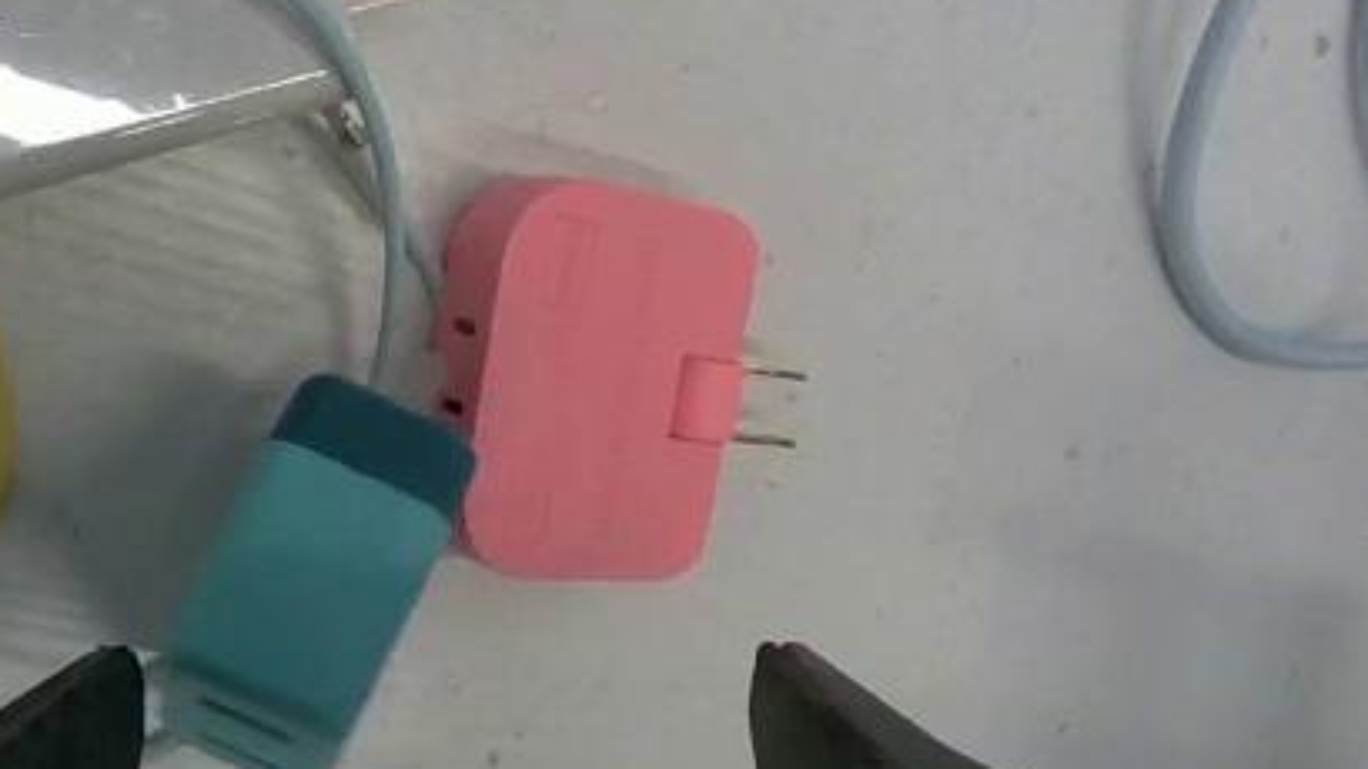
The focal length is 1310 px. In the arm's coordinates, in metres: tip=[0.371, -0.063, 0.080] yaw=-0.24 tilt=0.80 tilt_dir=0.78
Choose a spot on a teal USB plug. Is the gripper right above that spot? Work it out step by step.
Teal USB plug: at (342, 519)
Where the gripper would land: (389, 621)
Error right in the image ~ -0.005 m
Error up in the image ~ 0.013 m
Image right, in the arm's axes = (cos(yaw), sin(yaw)) = (cos(-0.24), sin(-0.24)) = (0.971, -0.238)
Image up, in the arm's axes = (-sin(yaw), cos(yaw)) = (0.238, 0.971)
Move = error right * image right + error up * image up = -0.005 * (0.971, -0.238) + 0.013 * (0.238, 0.971) = (-0.002, 0.014) m
Target = tip + move = (0.371, -0.063) + (-0.002, 0.014) = (0.369, -0.049) m
Distance to move = sqrt((-0.002)**2 + 0.014**2) = 0.014 m
Lined up (within 0.02 m)? 0.014 < 0.02, so yes
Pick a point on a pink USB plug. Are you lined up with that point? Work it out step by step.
Pink USB plug: at (593, 295)
Where the gripper would land: (389, 621)
Error right in the image ~ 0.050 m
Error up in the image ~ 0.037 m
Image right, in the arm's axes = (cos(yaw), sin(yaw)) = (cos(-0.24), sin(-0.24)) = (0.971, -0.238)
Image up, in the arm's axes = (-sin(yaw), cos(yaw)) = (0.238, 0.971)
Move = error right * image right + error up * image up = 0.050 * (0.971, -0.238) + 0.037 * (0.238, 0.971) = (0.057, 0.024) m
Target = tip + move = (0.371, -0.063) + (0.057, 0.024) = (0.428, -0.039) m
Distance to move = sqrt(0.057**2 + 0.024**2) = 0.062 m
Lined up (within 0.02 m)? 0.062 >= 0.02, so no
